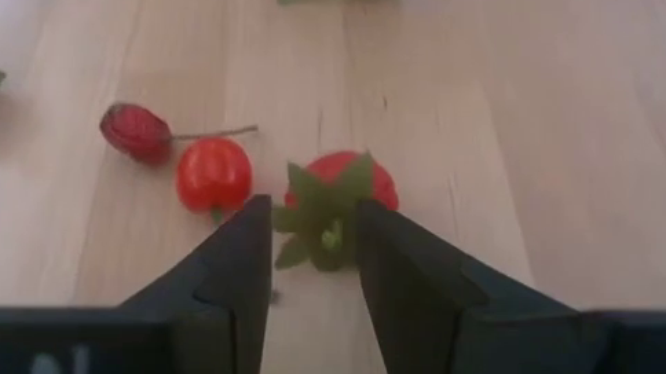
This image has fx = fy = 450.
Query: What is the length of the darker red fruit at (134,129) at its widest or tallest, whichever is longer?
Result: 2.5 cm
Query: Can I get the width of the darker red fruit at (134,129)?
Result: 1.6 cm
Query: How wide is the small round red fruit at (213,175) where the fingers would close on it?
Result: 2.3 cm
